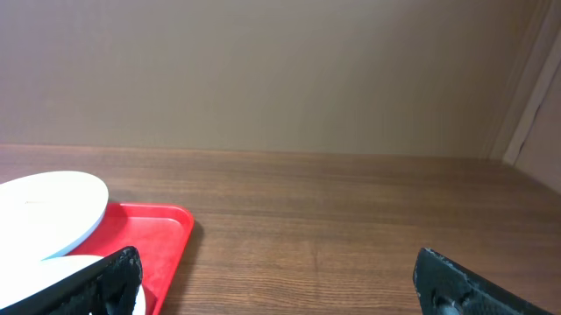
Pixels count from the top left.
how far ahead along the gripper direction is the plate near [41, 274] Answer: 135 millimetres
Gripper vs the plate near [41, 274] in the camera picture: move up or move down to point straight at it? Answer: Down
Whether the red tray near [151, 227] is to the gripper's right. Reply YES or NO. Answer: NO
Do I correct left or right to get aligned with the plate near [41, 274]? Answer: Left
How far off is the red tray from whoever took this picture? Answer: 382 millimetres
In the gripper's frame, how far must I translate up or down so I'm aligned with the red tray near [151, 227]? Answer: Down: 174 millimetres
